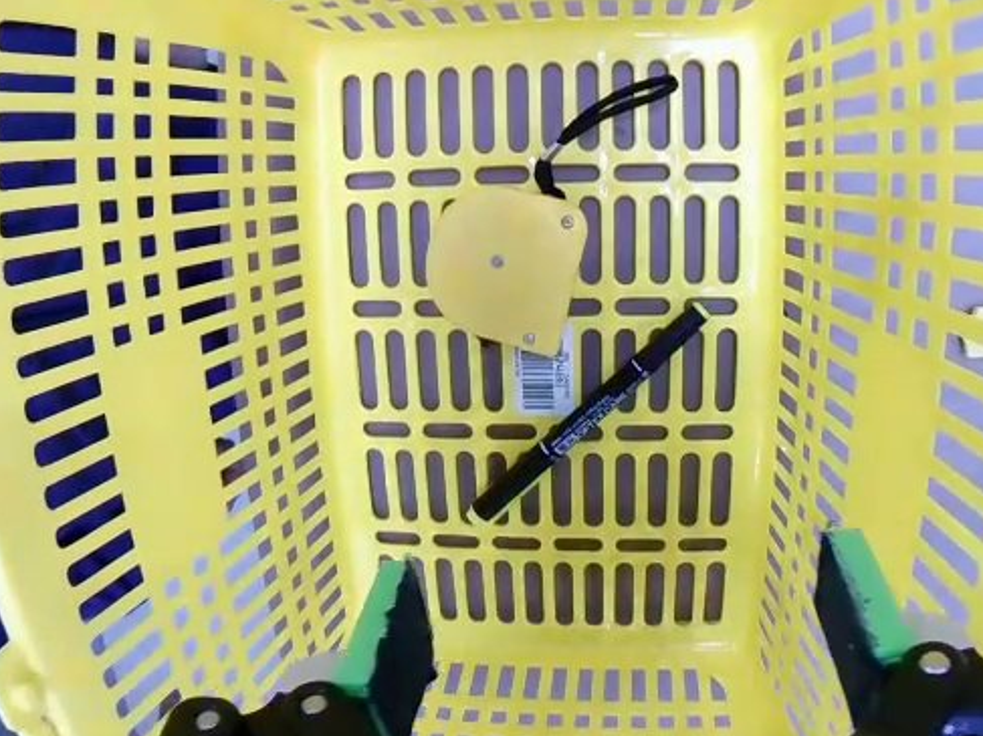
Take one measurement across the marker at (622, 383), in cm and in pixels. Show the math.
Real size ~ 12.8 cm
Endpoints: (477, 515), (703, 311)
Size in the image = sqrt((703 - 477)**2 + (515 - 311)**2) = 304 px
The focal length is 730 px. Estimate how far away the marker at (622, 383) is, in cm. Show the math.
Depth = focal length * real size / size in the image = 730 * 12.8 / 304 = 30.7 cm
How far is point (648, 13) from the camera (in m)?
0.25
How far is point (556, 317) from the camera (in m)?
0.28
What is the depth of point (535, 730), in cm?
28.4
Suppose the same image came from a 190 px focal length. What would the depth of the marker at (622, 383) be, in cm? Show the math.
Depth = focal length * real size / size in the image = 190 * 12.8 / 304 = 8.0 cm
